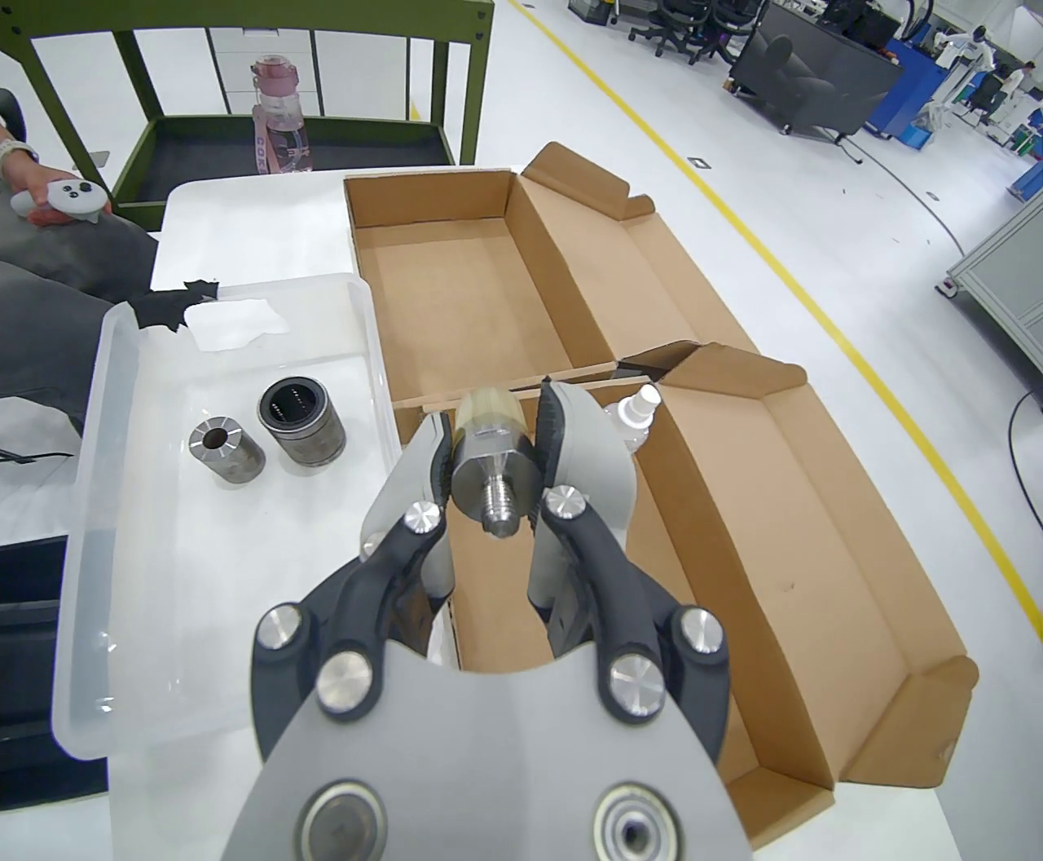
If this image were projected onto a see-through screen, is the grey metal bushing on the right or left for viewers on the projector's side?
Left
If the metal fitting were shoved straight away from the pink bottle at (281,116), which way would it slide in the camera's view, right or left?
Right
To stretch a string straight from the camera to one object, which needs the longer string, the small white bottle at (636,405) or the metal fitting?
The small white bottle
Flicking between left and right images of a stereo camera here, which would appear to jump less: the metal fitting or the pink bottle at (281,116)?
The pink bottle
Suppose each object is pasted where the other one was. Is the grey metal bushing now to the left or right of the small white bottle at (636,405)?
Right
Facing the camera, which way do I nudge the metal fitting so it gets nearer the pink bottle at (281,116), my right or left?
Right
